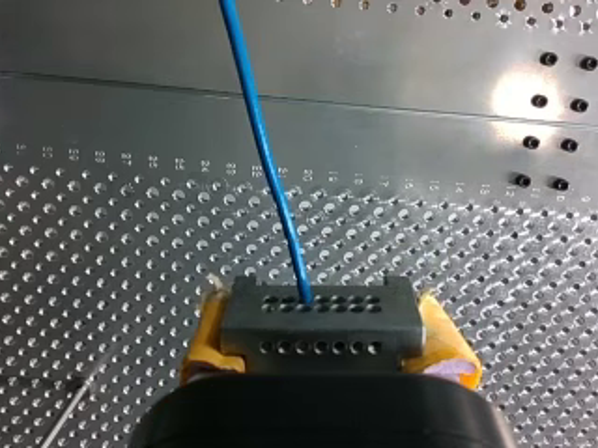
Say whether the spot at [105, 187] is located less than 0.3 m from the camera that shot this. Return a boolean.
False
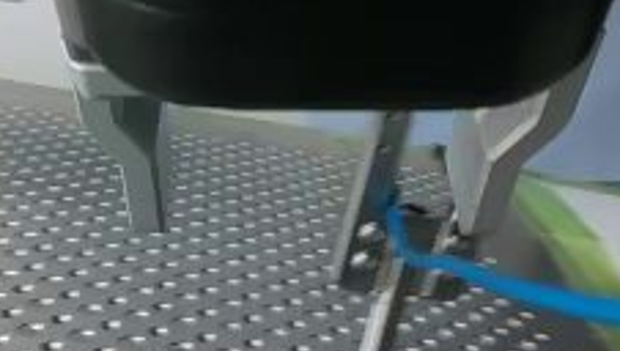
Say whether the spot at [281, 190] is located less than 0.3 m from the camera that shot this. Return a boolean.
False
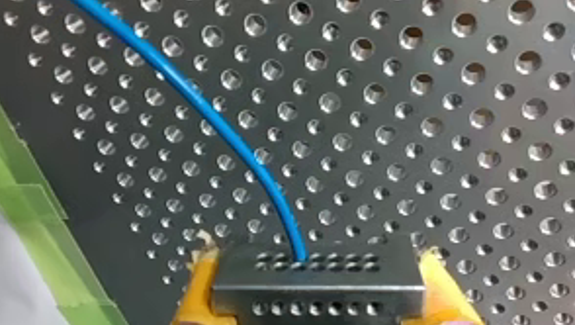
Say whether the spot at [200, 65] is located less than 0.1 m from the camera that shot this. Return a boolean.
False
